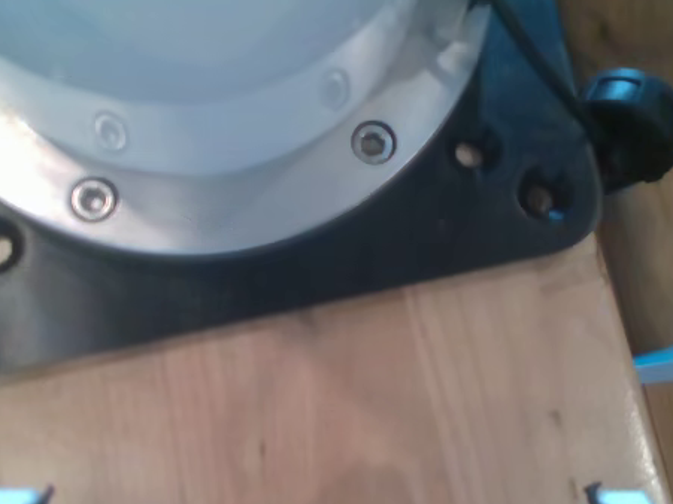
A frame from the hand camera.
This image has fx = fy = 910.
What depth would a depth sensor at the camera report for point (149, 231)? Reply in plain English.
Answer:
The depth is 165 millimeters.
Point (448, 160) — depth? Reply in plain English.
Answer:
About 172 millimeters from the camera.
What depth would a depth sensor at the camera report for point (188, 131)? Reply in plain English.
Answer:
The camera is 119 millimeters from point (188, 131).
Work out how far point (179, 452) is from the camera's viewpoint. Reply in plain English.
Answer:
About 180 millimeters from the camera.
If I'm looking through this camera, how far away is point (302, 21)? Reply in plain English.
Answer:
Around 95 millimeters.
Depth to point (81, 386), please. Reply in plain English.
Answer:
Around 181 millimeters.
